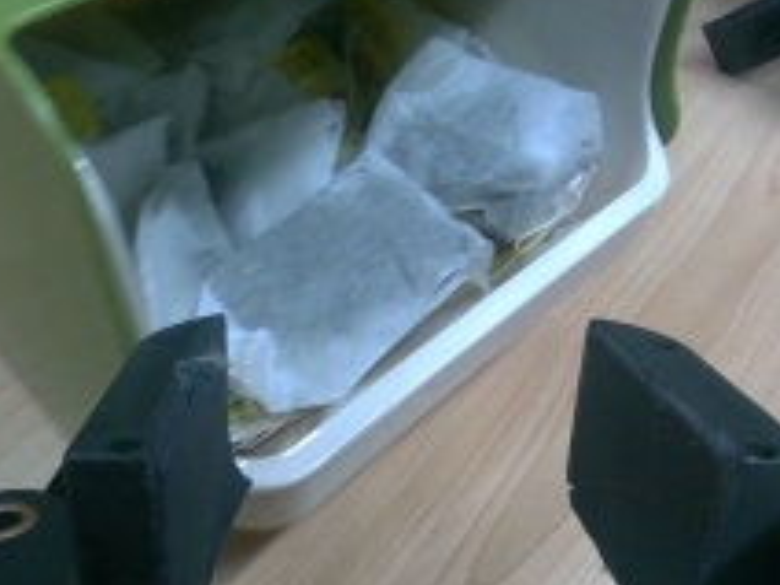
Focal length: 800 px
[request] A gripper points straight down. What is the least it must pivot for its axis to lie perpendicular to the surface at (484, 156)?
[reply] 25°
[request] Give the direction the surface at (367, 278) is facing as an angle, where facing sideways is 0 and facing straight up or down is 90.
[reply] 80°
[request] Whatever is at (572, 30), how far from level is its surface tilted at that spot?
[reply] 85°
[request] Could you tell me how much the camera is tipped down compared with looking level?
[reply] 50°
